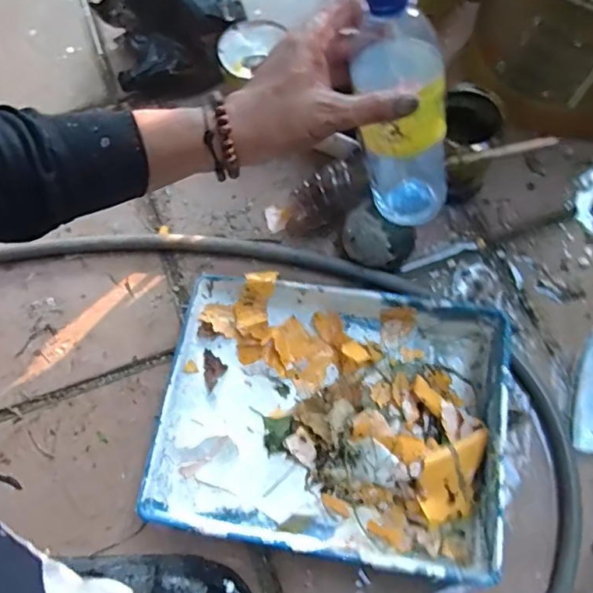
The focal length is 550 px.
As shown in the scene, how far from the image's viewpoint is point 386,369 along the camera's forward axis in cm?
62.2

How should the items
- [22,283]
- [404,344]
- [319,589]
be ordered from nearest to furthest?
[319,589] → [404,344] → [22,283]

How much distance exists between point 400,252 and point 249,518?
34.4 cm

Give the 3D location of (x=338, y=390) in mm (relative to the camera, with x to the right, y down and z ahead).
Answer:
(47, 104, 612)

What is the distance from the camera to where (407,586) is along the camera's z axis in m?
0.57

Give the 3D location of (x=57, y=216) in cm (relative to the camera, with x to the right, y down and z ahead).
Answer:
(-16.6, -5.6, 39.0)

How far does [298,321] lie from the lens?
2.153 ft

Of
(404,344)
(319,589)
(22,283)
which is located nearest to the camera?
(319,589)

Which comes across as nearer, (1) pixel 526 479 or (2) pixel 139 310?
(1) pixel 526 479

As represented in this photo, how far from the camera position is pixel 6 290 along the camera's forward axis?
0.72 metres

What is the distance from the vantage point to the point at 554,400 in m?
0.64

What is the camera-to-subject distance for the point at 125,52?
858 mm

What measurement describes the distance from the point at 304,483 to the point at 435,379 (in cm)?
19.3

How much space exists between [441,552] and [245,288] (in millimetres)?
353

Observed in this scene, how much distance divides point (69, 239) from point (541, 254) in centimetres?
61.5

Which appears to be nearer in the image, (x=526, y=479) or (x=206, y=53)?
(x=526, y=479)

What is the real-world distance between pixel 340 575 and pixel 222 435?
0.635 ft

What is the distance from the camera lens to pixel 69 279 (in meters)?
0.72

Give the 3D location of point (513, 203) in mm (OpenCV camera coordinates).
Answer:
(293, -125, 736)

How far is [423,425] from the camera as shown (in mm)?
597

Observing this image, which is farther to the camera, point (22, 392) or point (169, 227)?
point (169, 227)

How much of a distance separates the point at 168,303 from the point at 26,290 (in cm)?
18.3

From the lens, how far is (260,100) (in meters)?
0.38
